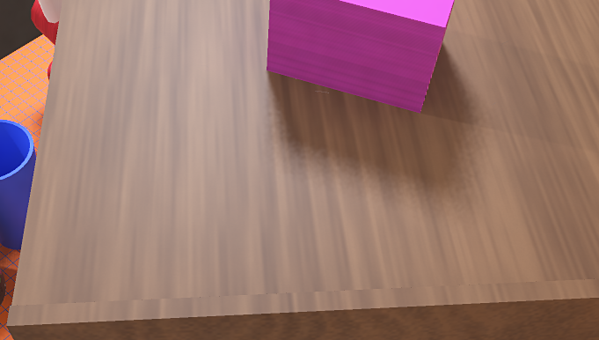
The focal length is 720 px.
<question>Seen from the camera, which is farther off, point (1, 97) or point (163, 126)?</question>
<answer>Point (1, 97).</answer>
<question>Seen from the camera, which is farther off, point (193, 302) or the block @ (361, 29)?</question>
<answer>The block @ (361, 29).</answer>
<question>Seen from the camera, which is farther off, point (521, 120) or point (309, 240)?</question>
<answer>Point (521, 120).</answer>
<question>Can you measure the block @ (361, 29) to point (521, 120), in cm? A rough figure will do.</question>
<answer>9 cm.</answer>
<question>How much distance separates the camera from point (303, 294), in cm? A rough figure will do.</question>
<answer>29 cm.</answer>
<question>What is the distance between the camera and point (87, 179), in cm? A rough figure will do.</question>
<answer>32 cm.</answer>
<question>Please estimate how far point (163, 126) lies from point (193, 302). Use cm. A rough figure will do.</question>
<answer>10 cm.</answer>
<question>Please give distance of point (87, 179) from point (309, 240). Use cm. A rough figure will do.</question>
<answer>10 cm.</answer>
